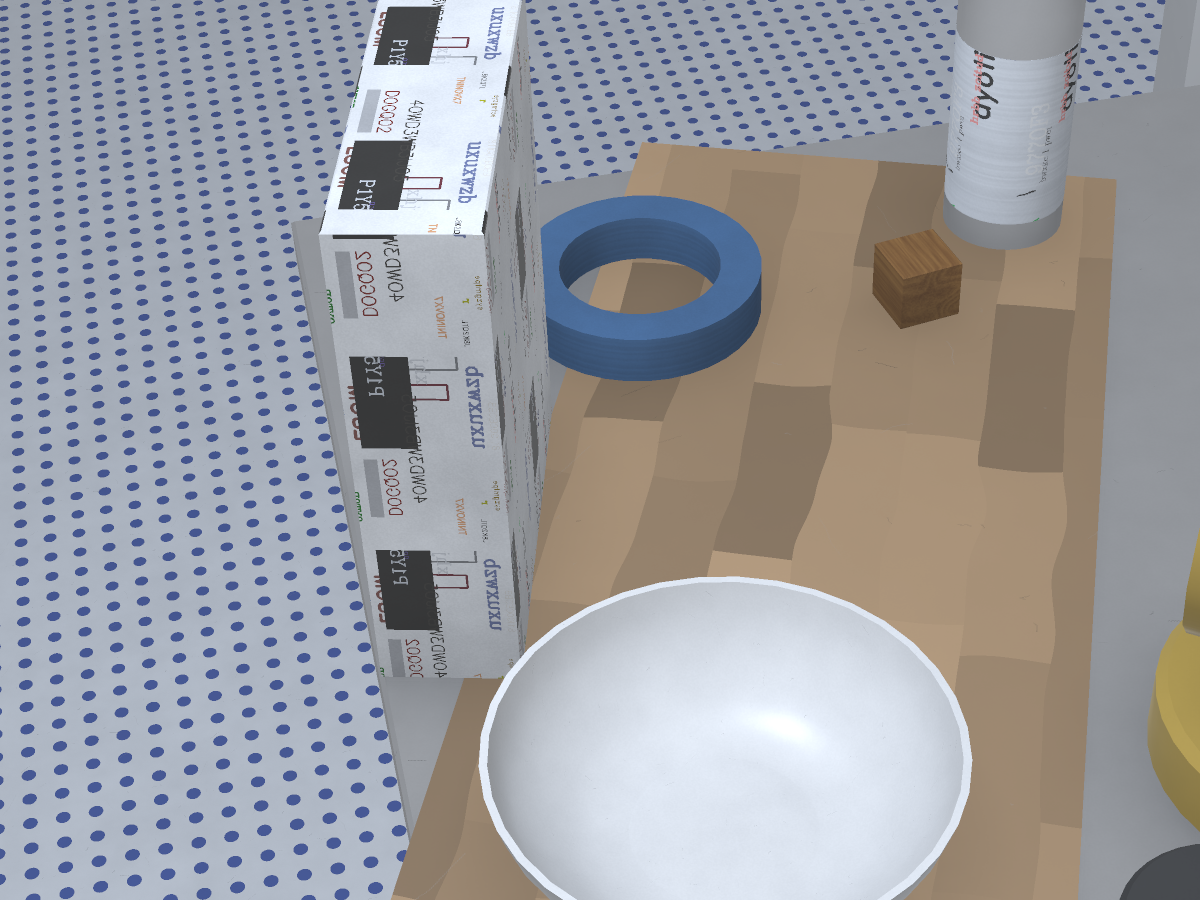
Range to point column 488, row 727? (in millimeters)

833

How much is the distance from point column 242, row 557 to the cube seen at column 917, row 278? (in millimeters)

1279

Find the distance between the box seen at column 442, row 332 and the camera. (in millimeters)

805

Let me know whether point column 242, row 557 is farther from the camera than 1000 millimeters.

yes

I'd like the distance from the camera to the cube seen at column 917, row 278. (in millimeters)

1062

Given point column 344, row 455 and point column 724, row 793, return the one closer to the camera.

point column 724, row 793

